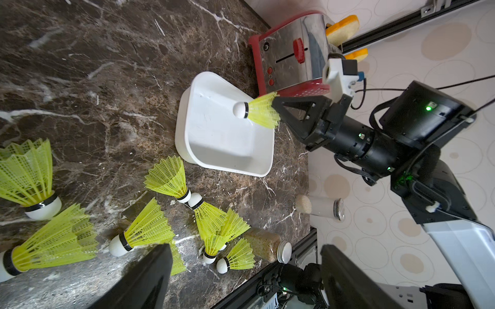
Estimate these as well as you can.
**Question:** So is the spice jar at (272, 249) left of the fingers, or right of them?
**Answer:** Going by the photo, right.

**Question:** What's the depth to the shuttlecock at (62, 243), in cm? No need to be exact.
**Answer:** Approximately 18cm.

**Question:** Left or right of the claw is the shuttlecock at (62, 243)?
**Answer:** It's left for the shuttlecock at (62, 243).

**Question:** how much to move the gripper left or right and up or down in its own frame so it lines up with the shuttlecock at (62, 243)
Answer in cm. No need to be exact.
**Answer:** The gripper should go 19cm left and 7cm down.

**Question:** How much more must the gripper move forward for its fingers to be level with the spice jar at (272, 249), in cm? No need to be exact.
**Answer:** I'd say 19cm.

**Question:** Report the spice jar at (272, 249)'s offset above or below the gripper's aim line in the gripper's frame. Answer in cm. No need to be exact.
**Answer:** You'd move 26cm down.

